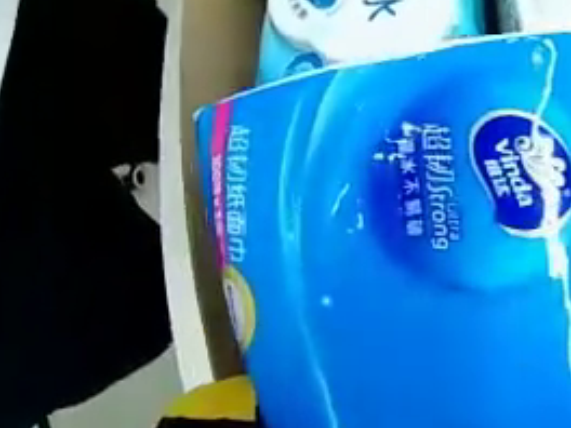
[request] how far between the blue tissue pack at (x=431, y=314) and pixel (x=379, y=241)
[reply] 1.6 centimetres.
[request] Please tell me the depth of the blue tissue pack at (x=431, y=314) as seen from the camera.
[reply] 7.4 centimetres.
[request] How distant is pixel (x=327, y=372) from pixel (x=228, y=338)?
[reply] 7.9 centimetres.
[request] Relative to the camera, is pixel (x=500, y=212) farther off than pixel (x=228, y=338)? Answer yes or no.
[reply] No.
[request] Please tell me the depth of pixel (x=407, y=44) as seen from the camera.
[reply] 15.2 centimetres.
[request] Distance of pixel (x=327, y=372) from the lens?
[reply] 8.1 centimetres.
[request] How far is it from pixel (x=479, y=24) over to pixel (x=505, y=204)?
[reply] 11.7 centimetres.
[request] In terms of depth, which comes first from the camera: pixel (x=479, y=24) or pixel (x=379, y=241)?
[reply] Pixel (x=379, y=241).
